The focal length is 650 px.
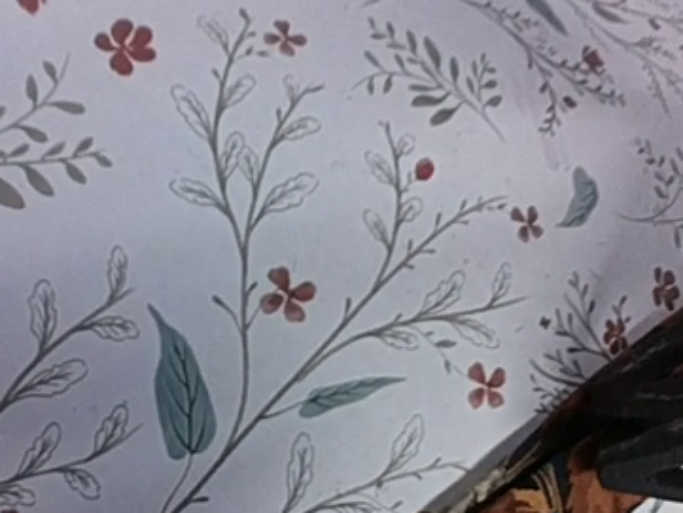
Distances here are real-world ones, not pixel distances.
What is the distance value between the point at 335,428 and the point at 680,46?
0.246 meters

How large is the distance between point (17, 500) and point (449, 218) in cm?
13.6

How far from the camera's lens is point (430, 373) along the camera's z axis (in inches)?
6.70

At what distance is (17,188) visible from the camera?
0.460ft

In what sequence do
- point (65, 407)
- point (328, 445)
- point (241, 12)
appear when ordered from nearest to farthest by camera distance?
point (65, 407), point (328, 445), point (241, 12)

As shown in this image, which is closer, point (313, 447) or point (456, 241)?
point (313, 447)

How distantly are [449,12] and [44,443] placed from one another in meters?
0.181

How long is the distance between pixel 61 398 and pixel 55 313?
1.9 centimetres

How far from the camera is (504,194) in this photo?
0.197m

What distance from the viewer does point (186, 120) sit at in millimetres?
162

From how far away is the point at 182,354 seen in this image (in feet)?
0.478

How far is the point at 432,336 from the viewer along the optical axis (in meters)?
0.173

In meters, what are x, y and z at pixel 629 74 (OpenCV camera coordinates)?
(0.118, -0.078, 0.244)

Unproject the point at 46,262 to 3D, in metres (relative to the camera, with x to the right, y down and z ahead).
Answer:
(-0.068, 0.000, 0.139)

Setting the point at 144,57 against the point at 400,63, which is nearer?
the point at 144,57

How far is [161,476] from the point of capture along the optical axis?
5.36 inches

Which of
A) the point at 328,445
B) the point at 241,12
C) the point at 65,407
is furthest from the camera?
the point at 241,12

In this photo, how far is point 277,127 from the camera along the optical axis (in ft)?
0.563

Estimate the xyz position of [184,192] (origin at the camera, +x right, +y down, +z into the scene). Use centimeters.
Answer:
(-3.9, -1.6, 15.7)

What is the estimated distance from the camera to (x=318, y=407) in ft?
0.510

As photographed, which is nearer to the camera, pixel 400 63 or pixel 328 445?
pixel 328 445

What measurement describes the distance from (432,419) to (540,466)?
0.116 feet

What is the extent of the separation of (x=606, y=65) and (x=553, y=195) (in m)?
0.076
